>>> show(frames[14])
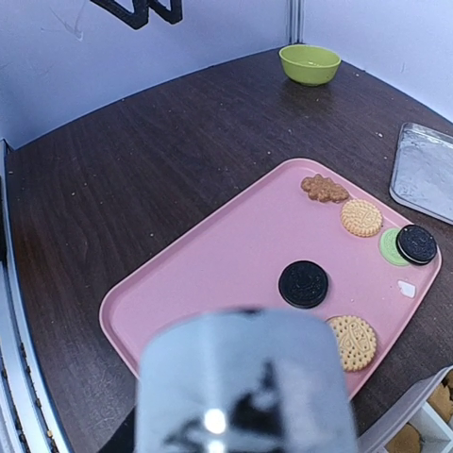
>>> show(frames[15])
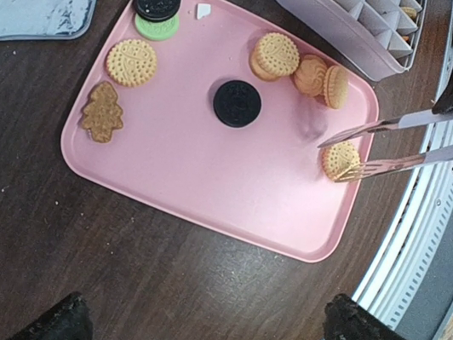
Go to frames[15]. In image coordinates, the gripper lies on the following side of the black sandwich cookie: right.
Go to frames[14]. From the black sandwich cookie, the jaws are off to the left as seen in the photo.
